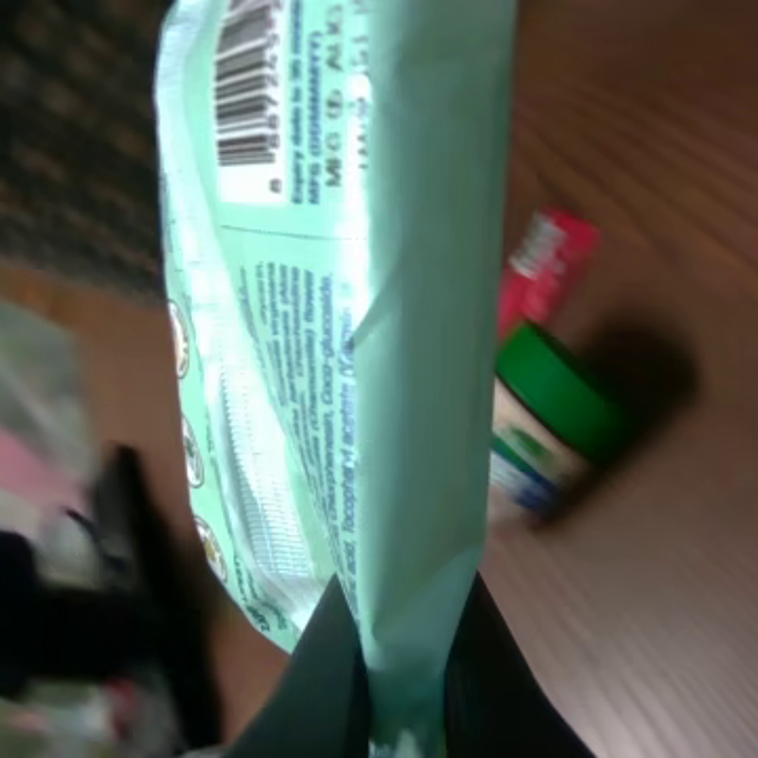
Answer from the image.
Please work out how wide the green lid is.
Maybe 2.6 cm.
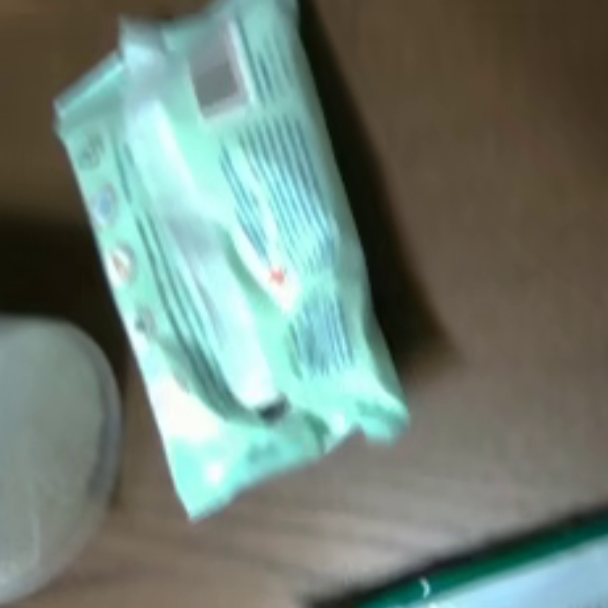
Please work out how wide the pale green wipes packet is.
Maybe 6.8 cm.
